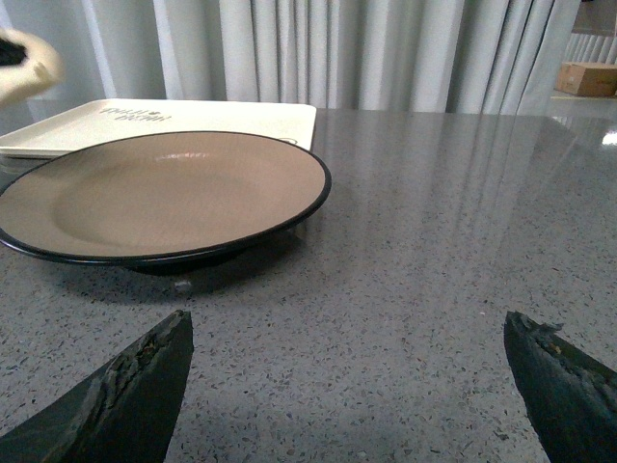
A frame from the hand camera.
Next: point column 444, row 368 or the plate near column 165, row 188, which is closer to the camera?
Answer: point column 444, row 368
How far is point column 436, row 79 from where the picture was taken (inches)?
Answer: 26.8in
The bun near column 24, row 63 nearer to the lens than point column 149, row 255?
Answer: no
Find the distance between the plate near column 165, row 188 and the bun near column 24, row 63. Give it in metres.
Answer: 0.130m
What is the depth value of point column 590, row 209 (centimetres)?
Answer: 36.1cm
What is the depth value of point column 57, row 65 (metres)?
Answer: 0.294m
